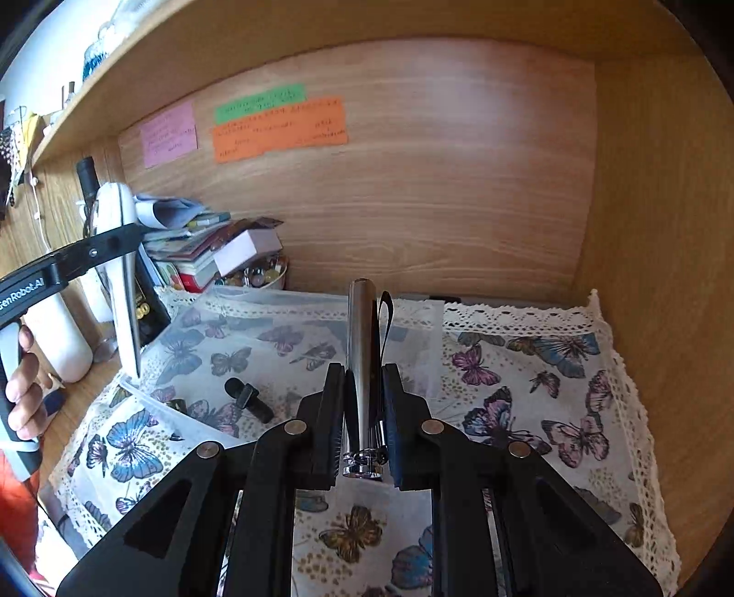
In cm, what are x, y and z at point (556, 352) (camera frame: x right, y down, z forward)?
(21.5, 5.3, 25.3)

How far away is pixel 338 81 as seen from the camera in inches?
10.09

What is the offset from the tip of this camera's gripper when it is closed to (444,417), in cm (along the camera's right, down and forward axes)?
(7.0, 5.9, 9.1)

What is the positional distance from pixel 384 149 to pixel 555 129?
0.702 ft

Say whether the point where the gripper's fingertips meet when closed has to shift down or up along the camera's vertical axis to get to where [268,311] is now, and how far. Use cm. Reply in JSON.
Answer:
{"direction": "up", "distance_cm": 2.8}

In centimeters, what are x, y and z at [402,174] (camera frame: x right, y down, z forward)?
(5.1, -15.6, 31.3)

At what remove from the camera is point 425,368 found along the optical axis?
0.270m

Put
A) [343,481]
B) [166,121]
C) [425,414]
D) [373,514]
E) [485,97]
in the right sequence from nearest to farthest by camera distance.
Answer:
[425,414]
[373,514]
[343,481]
[485,97]
[166,121]

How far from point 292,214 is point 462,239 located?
0.761 ft

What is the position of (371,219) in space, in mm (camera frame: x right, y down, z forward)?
(15, -110, 356)

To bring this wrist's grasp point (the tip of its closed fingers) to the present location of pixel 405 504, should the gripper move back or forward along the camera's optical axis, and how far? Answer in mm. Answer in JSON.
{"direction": "forward", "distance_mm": 34}

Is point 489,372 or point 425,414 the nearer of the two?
point 425,414

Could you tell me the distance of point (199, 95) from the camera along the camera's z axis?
28.0 centimetres

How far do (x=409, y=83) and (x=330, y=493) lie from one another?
1.313ft

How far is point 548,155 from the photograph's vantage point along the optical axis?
0.245 meters

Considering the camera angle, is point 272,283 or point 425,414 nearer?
point 425,414

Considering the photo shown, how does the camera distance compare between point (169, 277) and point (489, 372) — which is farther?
point (169, 277)

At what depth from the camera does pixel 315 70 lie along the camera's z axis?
250mm

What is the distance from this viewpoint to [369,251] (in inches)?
15.09

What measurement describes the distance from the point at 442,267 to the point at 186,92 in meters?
0.461

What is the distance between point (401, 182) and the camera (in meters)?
0.319

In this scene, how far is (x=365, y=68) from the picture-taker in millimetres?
241

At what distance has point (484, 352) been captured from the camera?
27.4 centimetres

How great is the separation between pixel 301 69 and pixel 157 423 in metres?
0.435

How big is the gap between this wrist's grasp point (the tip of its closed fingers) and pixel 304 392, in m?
0.147

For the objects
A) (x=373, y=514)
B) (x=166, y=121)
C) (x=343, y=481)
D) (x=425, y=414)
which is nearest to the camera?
(x=425, y=414)

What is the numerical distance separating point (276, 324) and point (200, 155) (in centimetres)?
29.2
